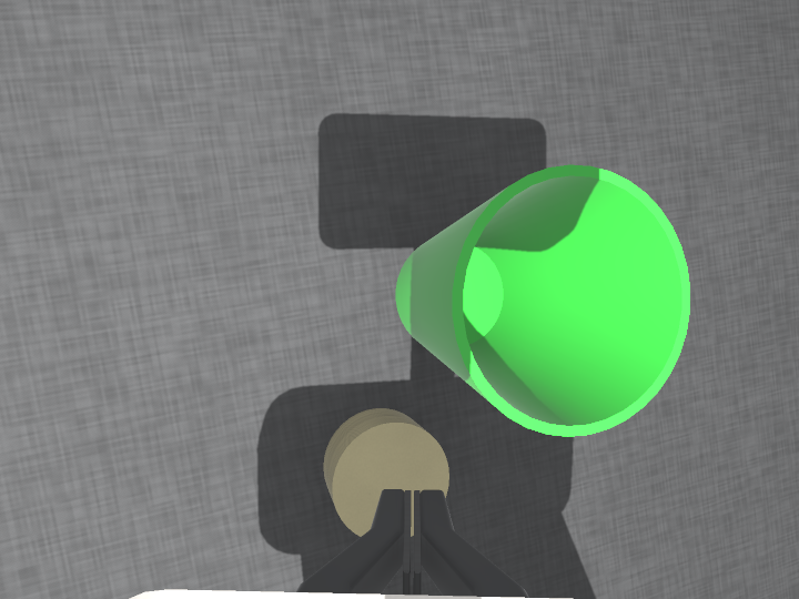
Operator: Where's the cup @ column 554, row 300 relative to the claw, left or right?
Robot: It's right for the cup @ column 554, row 300.
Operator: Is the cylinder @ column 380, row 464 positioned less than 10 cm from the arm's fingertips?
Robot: yep
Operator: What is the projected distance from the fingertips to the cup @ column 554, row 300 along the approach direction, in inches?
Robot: The cup @ column 554, row 300 is 3.1 in ahead.
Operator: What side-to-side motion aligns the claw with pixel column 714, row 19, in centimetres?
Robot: 15.2 cm right, roughly.
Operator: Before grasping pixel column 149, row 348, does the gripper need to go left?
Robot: yep
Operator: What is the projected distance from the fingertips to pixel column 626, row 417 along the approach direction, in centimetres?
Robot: That'd be 1.3 cm.
